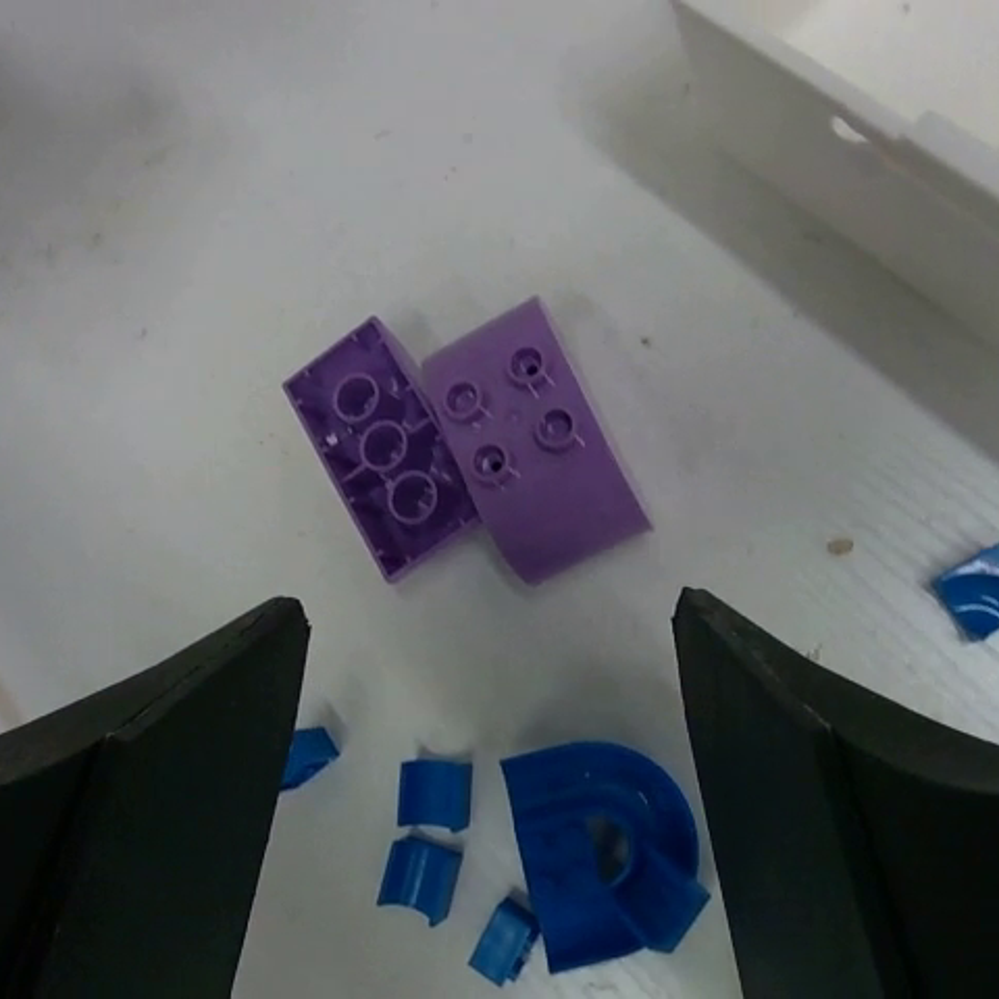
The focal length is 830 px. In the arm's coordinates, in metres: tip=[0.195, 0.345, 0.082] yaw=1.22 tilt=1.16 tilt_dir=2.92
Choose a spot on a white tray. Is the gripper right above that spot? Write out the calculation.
White tray: pixel (931, 157)
Going straight down, the gripper lands at: (568, 643)
Gap right in the picture ≈ 0.082 m
Gap up in the picture ≈ 0.072 m
Picture right, in the arm's axes = (cos(yaw), sin(yaw)) = (cos(1.22), sin(1.22)) = (0.344, 0.939)
Picture up, in the arm's axes = (-sin(yaw), cos(yaw)) = (-0.939, 0.344)
Move = gap right × picture right + gap up × picture up = 0.082 × (0.344, 0.939) + 0.072 × (-0.939, 0.344) = (-0.039, 0.102) m
Target = tip + move = (0.195, 0.345) + (-0.039, 0.102) = (0.156, 0.447) m
Length of the move = √((-0.039)² + 0.102²) = 0.109 m
Lined up (within 0.02 m)? 0.109 ≥ 0.02, so no
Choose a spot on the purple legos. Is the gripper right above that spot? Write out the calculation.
Purple legos: pixel (535, 448)
Going straight down, the gripper lands at: (568, 643)
Gap right in the picture ≈ 0.003 m
Gap up in the picture ≈ 0.037 m
Picture right, in the arm's axes = (cos(yaw), sin(yaw)) = (cos(1.22), sin(1.22)) = (0.344, 0.939)
Picture up, in the arm's axes = (-sin(yaw), cos(yaw)) = (-0.939, 0.344)
Move = gap right × picture right + gap up × picture up = 0.003 × (0.344, 0.939) + 0.037 × (-0.939, 0.344) = (-0.034, 0.016) m
Target = tip + move = (0.195, 0.345) + (-0.034, 0.016) = (0.161, 0.361) m
Length of the move = √((-0.034)² + 0.016²) = 0.038 m
Lined up (within 0.02 m)? 0.038 ≥ 0.02, so no
